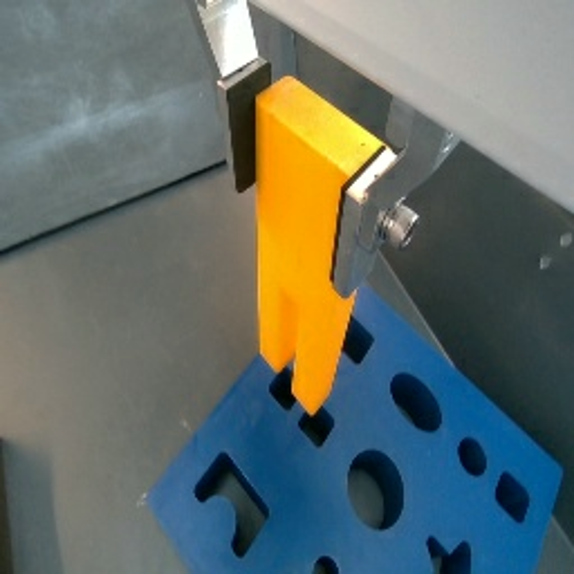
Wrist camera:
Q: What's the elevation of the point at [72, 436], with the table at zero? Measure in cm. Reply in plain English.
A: It's 0.0 centimeters up.
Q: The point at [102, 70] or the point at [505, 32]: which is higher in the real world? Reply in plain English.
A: It's the point at [505, 32].
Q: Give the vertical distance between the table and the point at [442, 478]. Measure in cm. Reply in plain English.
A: It's 5.0 centimeters up.
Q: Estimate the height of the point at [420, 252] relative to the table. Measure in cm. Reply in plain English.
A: Its height is 3.7 centimeters.
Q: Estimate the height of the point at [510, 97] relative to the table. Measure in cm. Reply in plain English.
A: Its height is 29.1 centimeters.
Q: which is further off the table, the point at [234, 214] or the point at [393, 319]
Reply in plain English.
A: It's the point at [393, 319].
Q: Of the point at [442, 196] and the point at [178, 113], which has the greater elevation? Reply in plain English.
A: The point at [442, 196] is higher.
